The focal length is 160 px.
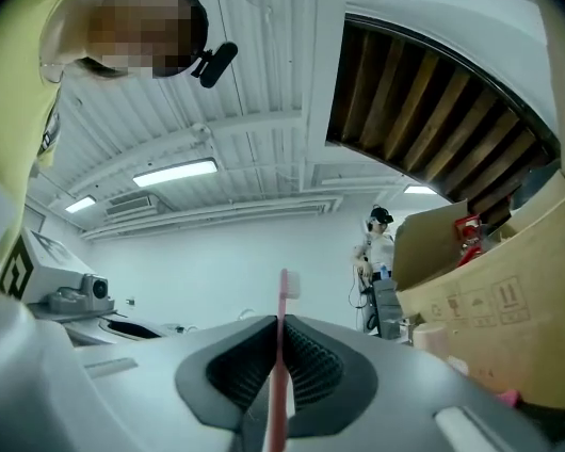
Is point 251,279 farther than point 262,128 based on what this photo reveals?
Yes

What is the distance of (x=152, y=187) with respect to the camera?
224.7 cm

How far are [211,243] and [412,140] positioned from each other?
317.0 cm

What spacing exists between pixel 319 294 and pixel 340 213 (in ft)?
4.801

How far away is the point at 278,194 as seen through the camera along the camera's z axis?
2849 millimetres

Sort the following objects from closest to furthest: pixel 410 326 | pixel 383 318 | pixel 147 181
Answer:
1. pixel 410 326
2. pixel 383 318
3. pixel 147 181

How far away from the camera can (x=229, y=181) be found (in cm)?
246.9

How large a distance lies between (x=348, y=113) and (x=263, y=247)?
85.30 inches

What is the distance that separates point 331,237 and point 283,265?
36.80 inches

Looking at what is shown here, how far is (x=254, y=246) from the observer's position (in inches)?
104.55

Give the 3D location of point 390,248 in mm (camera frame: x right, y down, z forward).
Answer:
(921, 183, 1213)

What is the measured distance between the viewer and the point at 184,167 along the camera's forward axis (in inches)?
64.55

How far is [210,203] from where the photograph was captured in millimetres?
2874

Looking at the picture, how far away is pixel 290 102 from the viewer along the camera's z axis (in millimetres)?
1479

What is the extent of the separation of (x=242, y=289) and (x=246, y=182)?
168.7cm

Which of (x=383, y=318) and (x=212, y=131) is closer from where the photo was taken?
(x=383, y=318)

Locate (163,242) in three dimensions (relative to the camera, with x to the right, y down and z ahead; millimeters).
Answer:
(-2363, 294, 2781)

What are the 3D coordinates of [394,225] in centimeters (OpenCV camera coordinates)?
(198.8, -3.7, 252.7)

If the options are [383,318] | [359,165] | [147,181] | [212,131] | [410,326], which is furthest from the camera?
[359,165]

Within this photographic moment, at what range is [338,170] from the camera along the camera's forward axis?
7.429ft

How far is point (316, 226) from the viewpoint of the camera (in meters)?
2.746

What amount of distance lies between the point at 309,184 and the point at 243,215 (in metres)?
1.217

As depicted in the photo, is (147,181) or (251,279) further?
(251,279)
